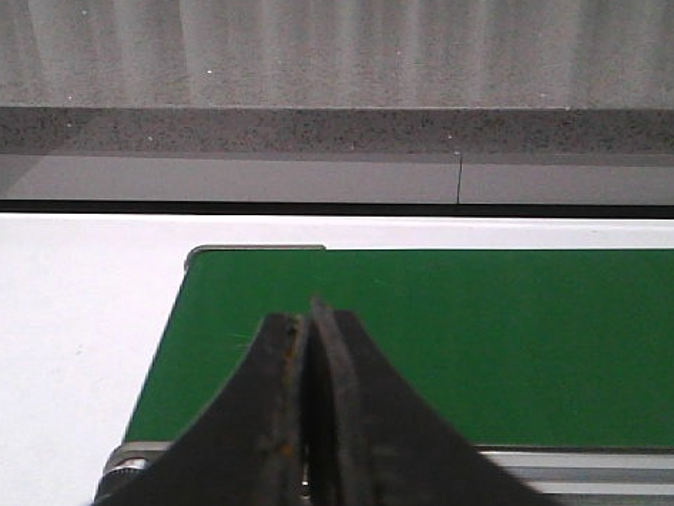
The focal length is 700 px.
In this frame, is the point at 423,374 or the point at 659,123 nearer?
the point at 423,374

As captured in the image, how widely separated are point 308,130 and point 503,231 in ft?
0.59

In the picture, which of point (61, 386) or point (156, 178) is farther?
point (156, 178)

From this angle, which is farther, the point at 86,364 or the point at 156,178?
the point at 156,178

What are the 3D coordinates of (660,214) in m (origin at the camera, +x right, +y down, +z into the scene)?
(0.270, -0.033, 0.601)

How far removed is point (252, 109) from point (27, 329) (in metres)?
0.24

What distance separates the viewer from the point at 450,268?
38.7 cm

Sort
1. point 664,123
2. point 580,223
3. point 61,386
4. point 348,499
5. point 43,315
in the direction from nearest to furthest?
point 348,499 < point 61,386 < point 43,315 < point 664,123 < point 580,223

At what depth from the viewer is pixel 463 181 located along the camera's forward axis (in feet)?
1.95

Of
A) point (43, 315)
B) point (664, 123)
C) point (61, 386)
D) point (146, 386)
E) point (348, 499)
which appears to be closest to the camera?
point (348, 499)

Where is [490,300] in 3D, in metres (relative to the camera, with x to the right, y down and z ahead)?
(0.078, 0.023, 0.361)

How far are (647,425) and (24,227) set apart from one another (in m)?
0.49

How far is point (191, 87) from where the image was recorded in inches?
23.71

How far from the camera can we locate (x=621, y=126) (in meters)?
0.55

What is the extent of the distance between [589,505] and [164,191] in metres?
0.43

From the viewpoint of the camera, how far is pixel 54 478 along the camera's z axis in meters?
0.35

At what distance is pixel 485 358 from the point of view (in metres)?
0.32

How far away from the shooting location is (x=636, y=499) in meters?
0.28

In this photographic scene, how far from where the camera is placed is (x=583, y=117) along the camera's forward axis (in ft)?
1.81

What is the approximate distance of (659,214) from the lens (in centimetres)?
60.1

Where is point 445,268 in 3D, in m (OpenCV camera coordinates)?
(0.059, 0.008, 0.387)

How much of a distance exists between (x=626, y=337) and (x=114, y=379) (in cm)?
27.5

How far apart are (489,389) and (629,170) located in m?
0.35
